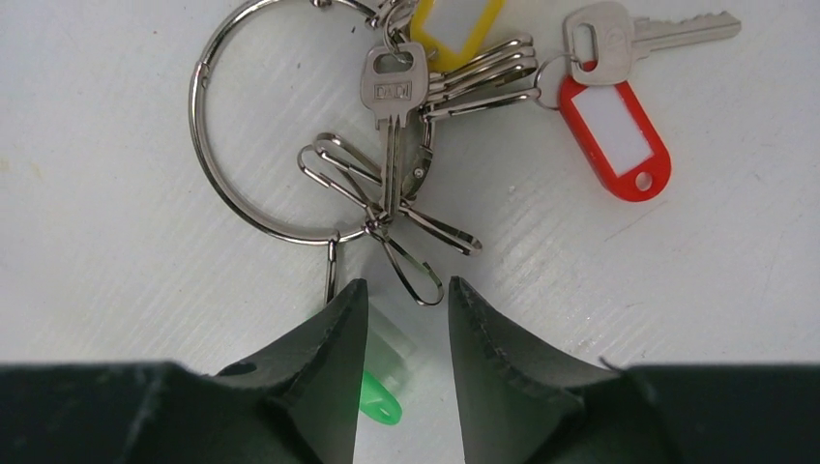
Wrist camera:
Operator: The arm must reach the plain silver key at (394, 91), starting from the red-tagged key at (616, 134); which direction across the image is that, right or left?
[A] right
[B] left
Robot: B
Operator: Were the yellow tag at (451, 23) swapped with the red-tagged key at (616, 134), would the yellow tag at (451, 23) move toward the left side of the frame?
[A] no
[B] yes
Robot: A
